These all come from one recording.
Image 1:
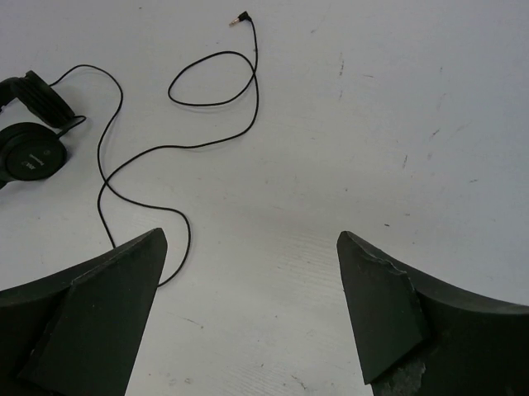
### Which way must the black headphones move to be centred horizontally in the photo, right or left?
Right

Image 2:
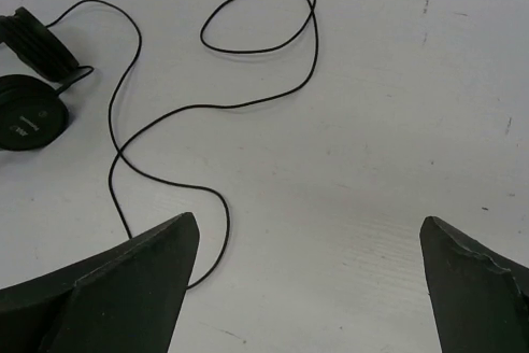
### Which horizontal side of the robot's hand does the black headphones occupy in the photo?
Left

